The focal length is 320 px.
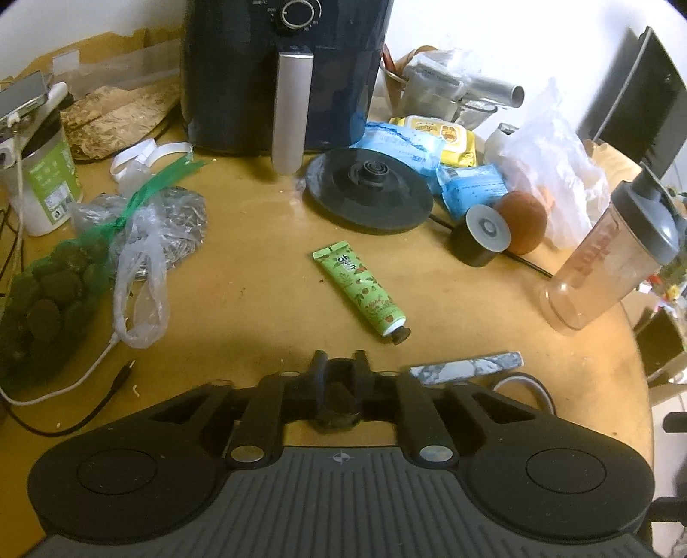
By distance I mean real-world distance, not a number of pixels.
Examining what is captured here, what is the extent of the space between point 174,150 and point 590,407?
1.723ft

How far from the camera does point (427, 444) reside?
63mm

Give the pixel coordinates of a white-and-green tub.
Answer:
(43, 180)

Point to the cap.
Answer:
(339, 404)

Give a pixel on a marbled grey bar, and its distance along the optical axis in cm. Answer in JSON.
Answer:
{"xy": [466, 369], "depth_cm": 22.4}

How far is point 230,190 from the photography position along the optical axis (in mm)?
300

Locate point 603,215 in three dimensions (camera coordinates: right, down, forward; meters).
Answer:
(0.236, -0.065, 0.212)

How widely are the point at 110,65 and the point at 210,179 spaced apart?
37.8cm

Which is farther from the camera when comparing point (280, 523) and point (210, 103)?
point (210, 103)

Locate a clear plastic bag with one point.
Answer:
[142, 275]

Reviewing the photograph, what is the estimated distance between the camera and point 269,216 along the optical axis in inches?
11.31

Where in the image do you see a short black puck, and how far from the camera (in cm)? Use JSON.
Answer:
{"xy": [481, 236], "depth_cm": 27.6}

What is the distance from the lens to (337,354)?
0.723ft

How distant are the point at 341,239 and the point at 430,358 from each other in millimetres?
130

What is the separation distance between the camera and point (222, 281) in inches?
9.34

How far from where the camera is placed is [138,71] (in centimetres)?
36.1

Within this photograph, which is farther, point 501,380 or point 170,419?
point 501,380

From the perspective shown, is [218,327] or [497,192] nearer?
[218,327]

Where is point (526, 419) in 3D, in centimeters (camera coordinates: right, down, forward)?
(4.9, 3.5, 7.0)

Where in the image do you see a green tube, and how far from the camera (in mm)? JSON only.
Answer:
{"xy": [361, 292], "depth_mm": 235}

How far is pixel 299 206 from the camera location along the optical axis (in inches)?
11.91

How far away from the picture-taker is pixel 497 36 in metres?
0.515

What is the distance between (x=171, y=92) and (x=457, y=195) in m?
0.429
